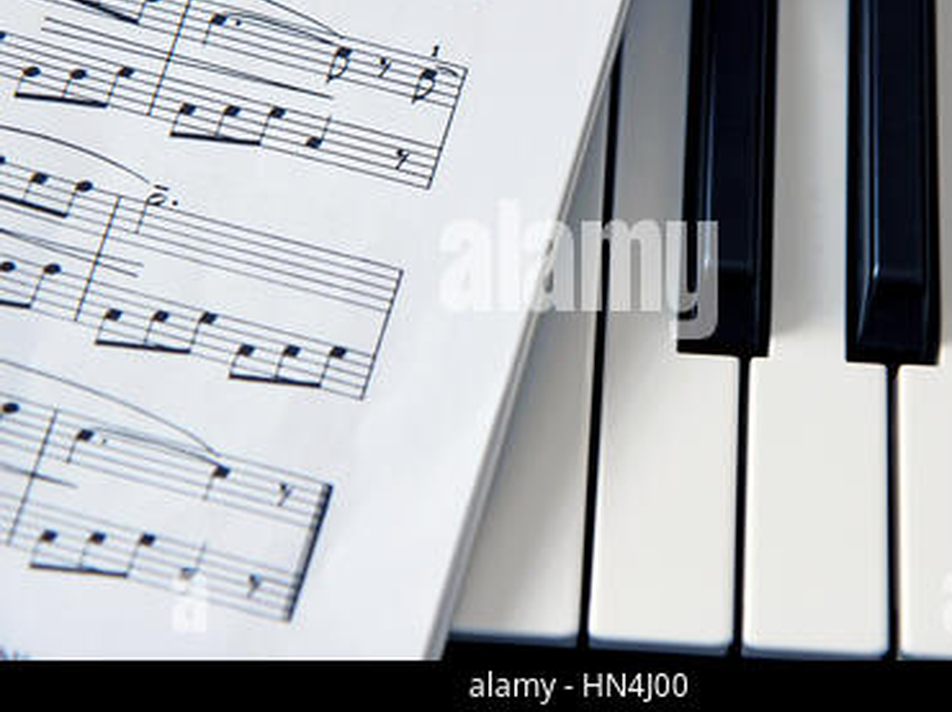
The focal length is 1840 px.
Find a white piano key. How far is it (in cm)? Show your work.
Position in the image: (541, 466)
Endpoints: (515, 636), (603, 111)
Span in pixels = sqrt((603 - 515)**2 + (636 - 111)**2) = 532 px
Actual span ~ 8.4 cm
Depth = focal length * actual span / span in pixels = 1840 * 8.4 / 532 = 29.1 cm
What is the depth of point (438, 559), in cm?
28.1
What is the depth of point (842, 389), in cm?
29.6
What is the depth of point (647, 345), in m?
0.30
